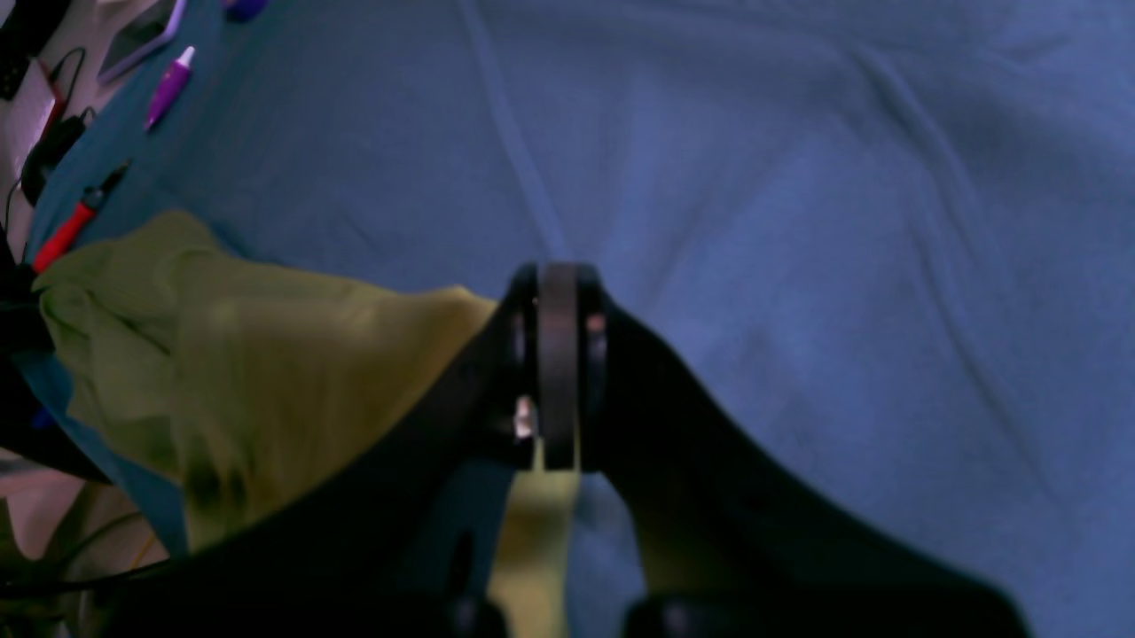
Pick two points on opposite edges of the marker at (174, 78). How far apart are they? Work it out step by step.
True span ≈ 7.7 cm
Edges: (145, 128), (193, 48)
Span in pixels = √((193 − 145)² + (128 − 48)²) = 93 px
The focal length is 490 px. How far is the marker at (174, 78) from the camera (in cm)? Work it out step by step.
Distance from the camera = focal length × true span ÷ span in pixels = 490 × 7.7 ÷ 93 = 40.6 cm
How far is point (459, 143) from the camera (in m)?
0.27
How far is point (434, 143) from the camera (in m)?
0.27
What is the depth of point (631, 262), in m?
0.21
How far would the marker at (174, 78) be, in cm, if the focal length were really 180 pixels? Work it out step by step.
Distance from the camera = focal length × true span ÷ span in pixels = 180 × 7.7 ÷ 93 = 14.9 cm
